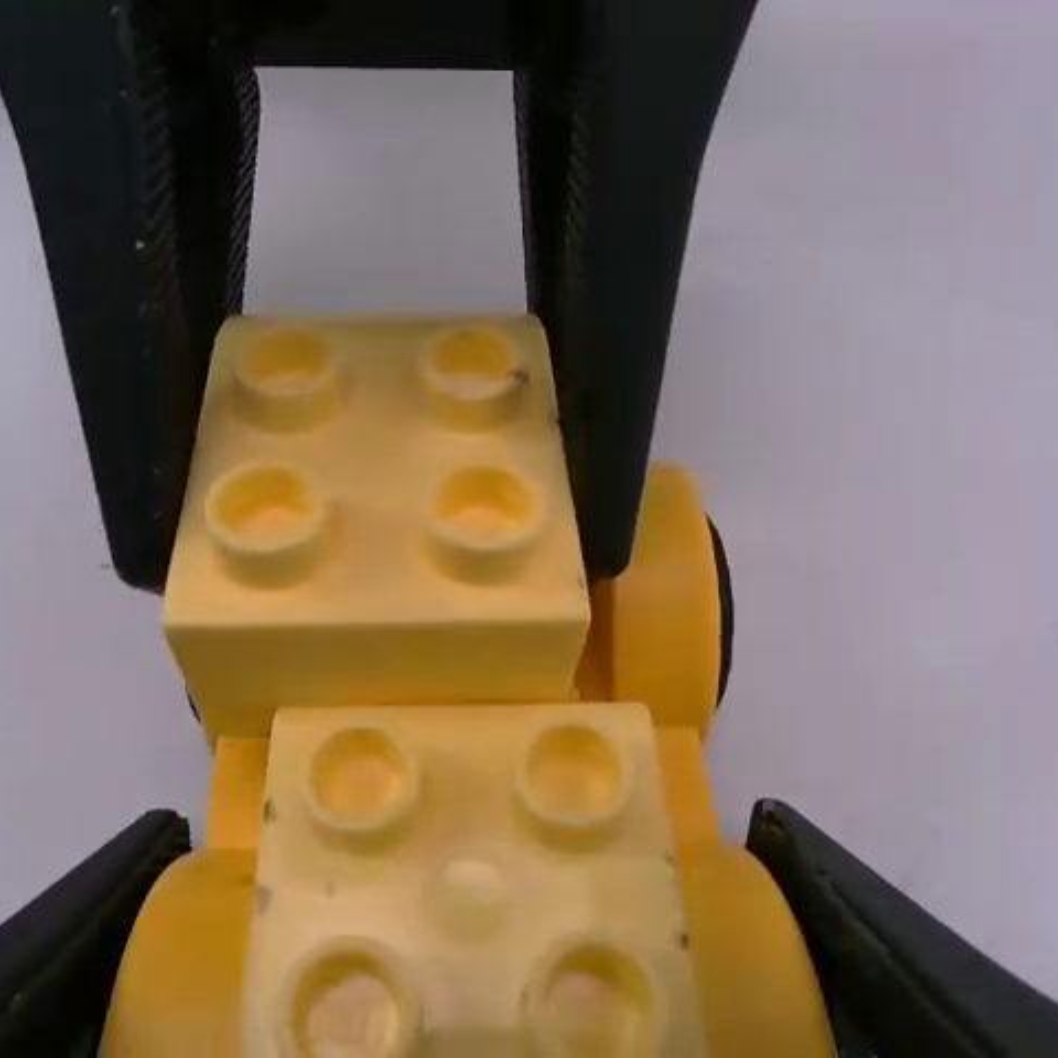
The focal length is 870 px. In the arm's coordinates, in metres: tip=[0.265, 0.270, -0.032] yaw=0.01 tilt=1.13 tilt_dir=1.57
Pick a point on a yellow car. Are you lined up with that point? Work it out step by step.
Yellow car: pixel (184, 959)
Where the gripper would land if lowered vertically: (463, 856)
Gap right in the picture: about -0.021 m
Gap up in the picture: about -0.016 m
Picture right, in the arm's axes = (cos(yaw), sin(yaw)) = (cos(0.01), sin(0.01)) = (1.000, 0.010)
Picture up, in the arm's axes = (-sin(yaw), cos(yaw)) = (-0.010, 1.000)
Move = gap right * picture right + gap up * picture up = -0.021 * (1.000, 0.010) + (-0.016) * (-0.010, 1.000) = (-0.021, -0.016) m
Target = tip + move = (0.265, 0.270) + (-0.021, -0.016) = (0.244, 0.254) m
Distance to move = sqrt((-0.021)^2 + (-0.016)^2) = 0.026 m
Lined up (within 0.02 m)? 0.026 >= 0.02, so no
